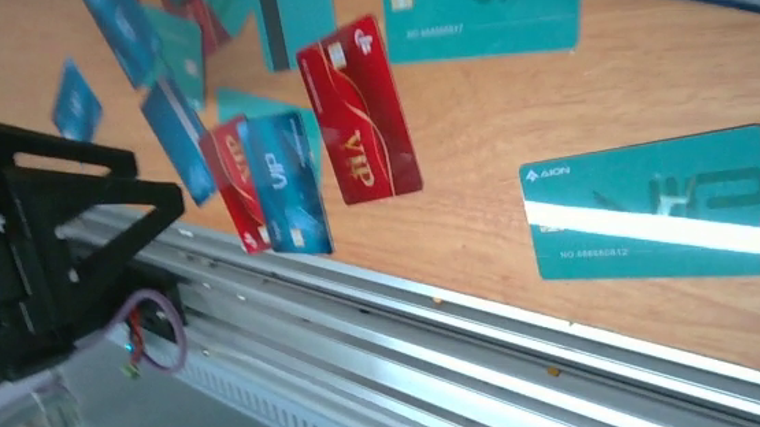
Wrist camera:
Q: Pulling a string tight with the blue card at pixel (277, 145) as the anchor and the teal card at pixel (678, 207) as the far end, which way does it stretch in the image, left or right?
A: right
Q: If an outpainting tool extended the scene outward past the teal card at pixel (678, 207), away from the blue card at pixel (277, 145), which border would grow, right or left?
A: right
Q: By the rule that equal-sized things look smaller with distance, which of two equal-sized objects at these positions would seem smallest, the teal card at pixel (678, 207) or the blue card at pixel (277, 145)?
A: the blue card
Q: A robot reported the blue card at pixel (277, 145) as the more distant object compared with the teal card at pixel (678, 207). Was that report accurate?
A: yes
